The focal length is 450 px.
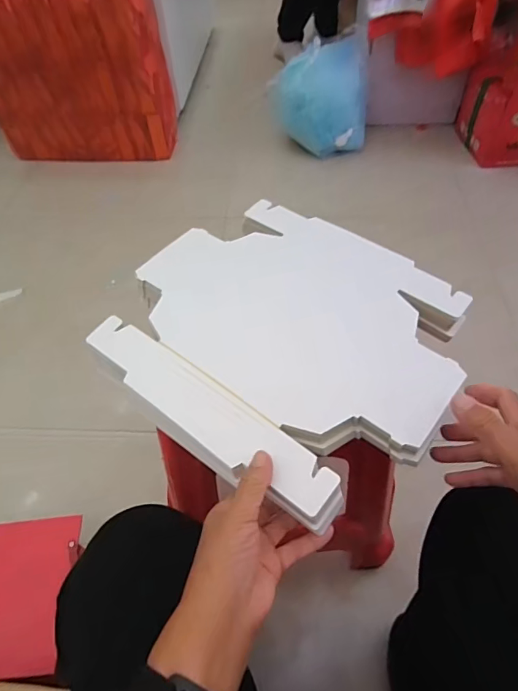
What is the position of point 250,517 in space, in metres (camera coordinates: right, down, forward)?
(-0.007, 0.138, 0.362)

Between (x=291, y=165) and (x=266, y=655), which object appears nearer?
(x=266, y=655)

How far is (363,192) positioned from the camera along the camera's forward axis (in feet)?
5.396

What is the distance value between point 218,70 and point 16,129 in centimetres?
101.1

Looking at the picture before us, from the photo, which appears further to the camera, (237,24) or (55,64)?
(237,24)

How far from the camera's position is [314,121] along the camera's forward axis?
160.7 centimetres

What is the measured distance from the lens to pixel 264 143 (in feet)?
5.558

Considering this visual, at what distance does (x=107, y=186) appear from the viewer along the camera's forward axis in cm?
166.3

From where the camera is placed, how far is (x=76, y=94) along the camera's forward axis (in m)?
1.536

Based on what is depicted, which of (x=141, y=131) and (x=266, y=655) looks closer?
(x=266, y=655)

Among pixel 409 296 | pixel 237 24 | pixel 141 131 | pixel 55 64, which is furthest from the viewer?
pixel 237 24

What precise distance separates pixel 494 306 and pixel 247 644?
3.750ft

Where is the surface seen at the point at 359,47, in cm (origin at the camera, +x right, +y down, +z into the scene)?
(33.7, -100.0, 151.8)

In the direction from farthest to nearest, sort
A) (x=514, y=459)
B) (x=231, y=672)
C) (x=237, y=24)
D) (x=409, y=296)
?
(x=237, y=24) > (x=409, y=296) > (x=514, y=459) > (x=231, y=672)

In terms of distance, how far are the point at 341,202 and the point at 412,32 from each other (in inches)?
23.72

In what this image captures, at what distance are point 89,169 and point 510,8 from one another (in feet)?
5.118

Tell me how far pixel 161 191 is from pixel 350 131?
71.8 centimetres

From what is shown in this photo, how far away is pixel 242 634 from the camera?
0.318m

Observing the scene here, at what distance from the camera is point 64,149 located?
169.6 cm

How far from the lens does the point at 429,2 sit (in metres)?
1.443

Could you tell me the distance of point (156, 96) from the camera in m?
1.556

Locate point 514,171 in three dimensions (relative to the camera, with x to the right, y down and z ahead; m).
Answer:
(0.898, -0.612, 1.591)

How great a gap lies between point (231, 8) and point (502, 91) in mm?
1454
